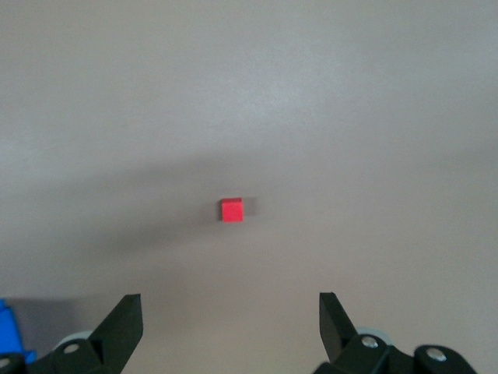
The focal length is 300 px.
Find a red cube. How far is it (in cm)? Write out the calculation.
Position in the image: (232, 206)
Opposite edges: (222, 210), (243, 210)
Span in pixels = 243 - 222 = 21 px
Actual span ~ 3.6 cm
Depth = focal length * actual span / span in pixels = 300 * 3.6 / 21 = 51.4 cm
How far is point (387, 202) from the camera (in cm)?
57.4
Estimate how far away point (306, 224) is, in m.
0.571
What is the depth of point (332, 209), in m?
0.569
